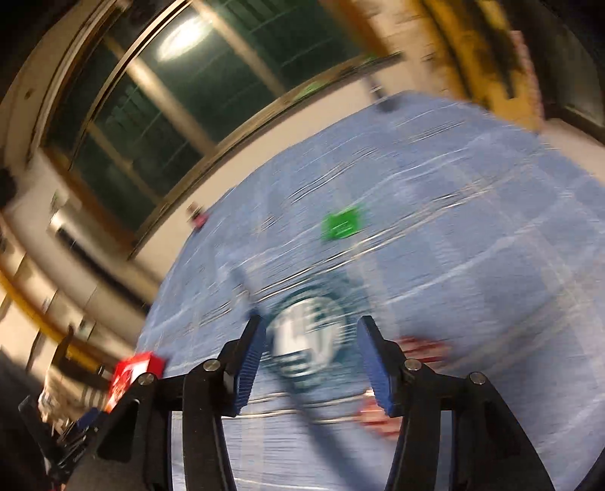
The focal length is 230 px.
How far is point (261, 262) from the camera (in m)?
0.335
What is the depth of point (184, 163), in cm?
152.5
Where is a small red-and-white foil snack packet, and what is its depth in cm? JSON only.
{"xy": [419, 349], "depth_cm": 14.0}
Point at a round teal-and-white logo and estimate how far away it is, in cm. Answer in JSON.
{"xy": [310, 340], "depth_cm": 20.3}
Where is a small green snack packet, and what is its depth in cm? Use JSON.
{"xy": [342, 225], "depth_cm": 28.1}
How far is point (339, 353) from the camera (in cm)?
17.7
